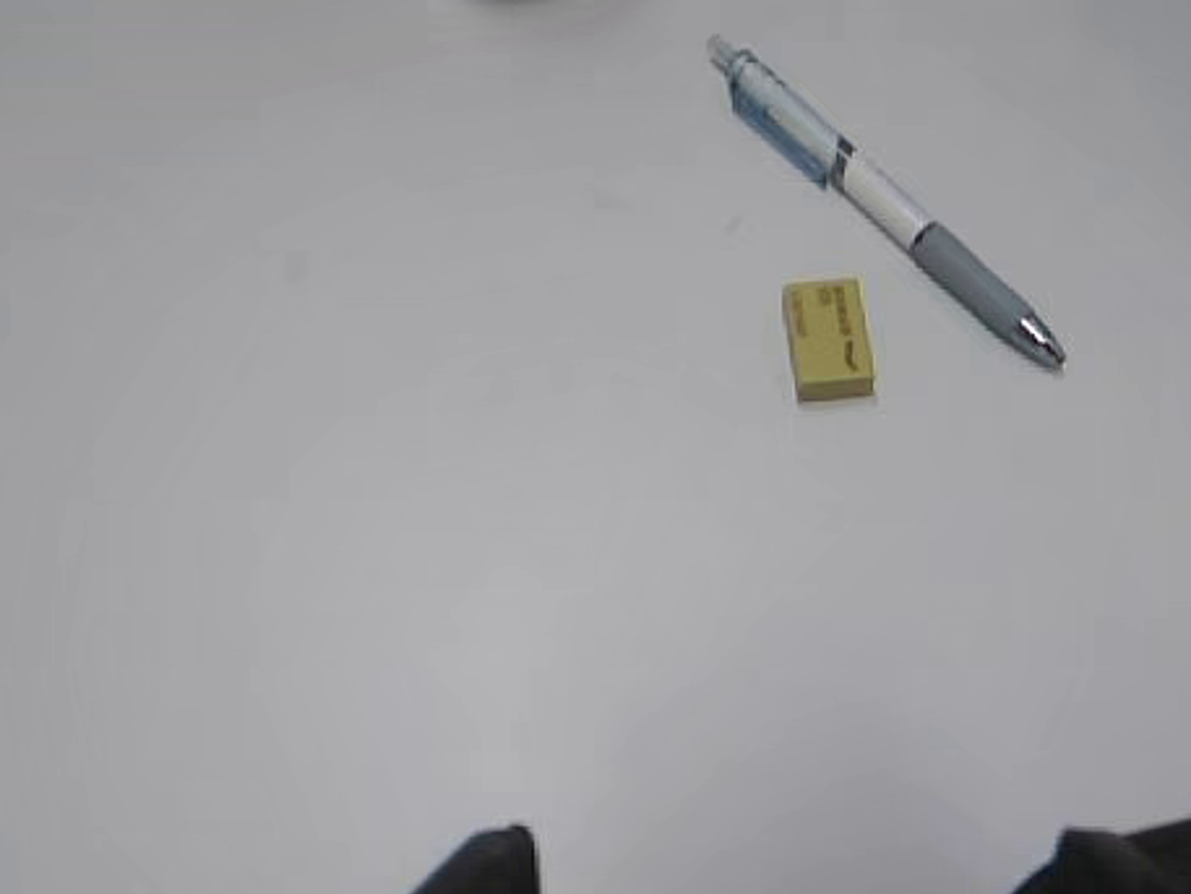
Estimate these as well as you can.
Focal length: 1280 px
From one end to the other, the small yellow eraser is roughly 35 mm.
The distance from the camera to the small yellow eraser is 354 mm.
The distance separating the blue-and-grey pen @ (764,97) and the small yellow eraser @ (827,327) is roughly 83 mm.
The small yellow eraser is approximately 22 mm in width.
